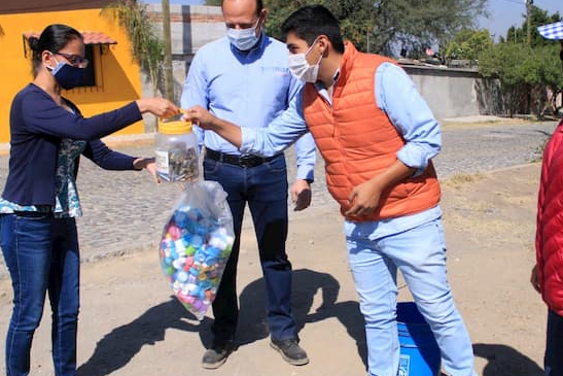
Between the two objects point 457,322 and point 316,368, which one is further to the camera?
point 316,368

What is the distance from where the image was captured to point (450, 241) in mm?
7117

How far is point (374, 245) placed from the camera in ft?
10.9

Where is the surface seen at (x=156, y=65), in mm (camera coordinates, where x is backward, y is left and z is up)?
(-21172, 3894, 3845)

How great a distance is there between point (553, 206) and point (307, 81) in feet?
4.69

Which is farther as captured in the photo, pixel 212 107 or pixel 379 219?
pixel 212 107

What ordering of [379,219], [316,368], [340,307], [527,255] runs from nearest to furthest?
1. [379,219]
2. [316,368]
3. [340,307]
4. [527,255]

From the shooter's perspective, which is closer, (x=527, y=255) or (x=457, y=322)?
(x=457, y=322)

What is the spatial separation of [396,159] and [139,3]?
19109 millimetres

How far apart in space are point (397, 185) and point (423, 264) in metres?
0.41

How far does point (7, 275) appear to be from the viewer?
6158mm

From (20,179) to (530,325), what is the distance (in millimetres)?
3520

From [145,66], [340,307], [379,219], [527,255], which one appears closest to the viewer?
[379,219]

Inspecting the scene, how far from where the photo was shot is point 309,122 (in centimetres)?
342

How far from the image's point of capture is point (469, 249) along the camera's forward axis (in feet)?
22.2

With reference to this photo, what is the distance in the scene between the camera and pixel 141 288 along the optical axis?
5.80 m

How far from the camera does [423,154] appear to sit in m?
3.04

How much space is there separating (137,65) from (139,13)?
160 cm

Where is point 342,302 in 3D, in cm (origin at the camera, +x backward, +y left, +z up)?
(-533, -50, -93)

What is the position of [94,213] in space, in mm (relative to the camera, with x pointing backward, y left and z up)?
(-9137, 2527, -352)

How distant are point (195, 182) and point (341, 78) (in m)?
1.15

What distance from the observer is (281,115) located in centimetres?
384

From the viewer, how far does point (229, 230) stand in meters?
4.01
